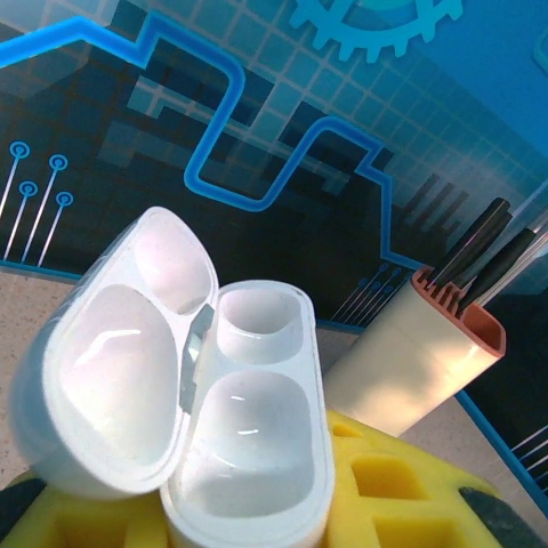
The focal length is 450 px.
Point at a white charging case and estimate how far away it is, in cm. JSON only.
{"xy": [169, 383], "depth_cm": 6.4}
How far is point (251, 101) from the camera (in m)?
0.481
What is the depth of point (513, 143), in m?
0.663
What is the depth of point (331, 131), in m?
0.542
